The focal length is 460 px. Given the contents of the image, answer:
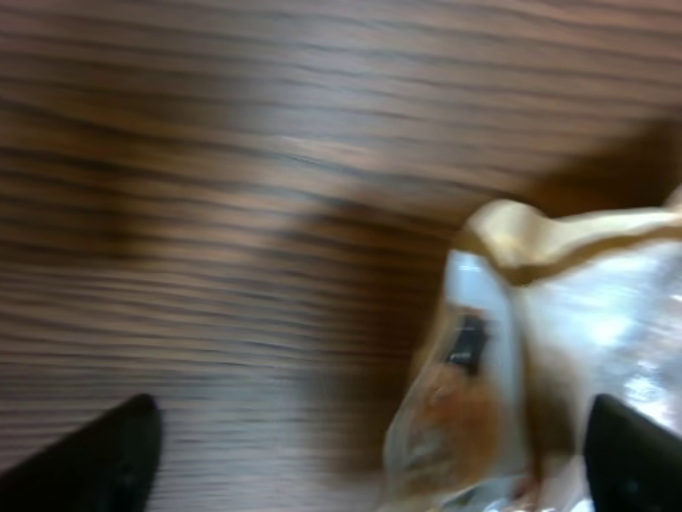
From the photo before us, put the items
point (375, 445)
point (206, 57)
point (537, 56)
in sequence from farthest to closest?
point (375, 445) > point (537, 56) > point (206, 57)

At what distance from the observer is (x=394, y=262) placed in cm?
14.9

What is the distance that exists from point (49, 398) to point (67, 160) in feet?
0.216

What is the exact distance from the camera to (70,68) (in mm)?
114

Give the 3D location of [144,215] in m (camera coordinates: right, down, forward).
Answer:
(-0.052, -0.011, 0.126)

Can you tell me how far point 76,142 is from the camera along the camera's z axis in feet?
0.386

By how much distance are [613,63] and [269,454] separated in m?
0.176

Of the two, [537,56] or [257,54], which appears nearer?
[257,54]

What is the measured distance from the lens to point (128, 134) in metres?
0.120

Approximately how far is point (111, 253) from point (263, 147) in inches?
1.95

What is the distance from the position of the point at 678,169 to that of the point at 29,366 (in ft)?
0.748

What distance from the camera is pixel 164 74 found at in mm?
119

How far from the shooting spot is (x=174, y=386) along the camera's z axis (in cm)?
14.0

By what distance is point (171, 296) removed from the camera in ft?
0.436

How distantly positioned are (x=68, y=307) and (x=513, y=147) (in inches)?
5.55

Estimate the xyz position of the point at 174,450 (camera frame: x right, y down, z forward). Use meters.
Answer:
(-0.051, 0.060, 0.145)

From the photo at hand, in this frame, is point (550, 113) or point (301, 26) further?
point (550, 113)

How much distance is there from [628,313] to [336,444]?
0.102 m

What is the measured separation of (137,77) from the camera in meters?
0.117

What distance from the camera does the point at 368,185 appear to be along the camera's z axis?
140mm

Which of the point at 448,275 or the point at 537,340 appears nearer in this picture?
the point at 537,340

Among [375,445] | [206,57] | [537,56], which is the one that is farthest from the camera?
[375,445]

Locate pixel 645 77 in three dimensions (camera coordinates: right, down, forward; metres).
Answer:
(0.108, -0.063, 0.157)
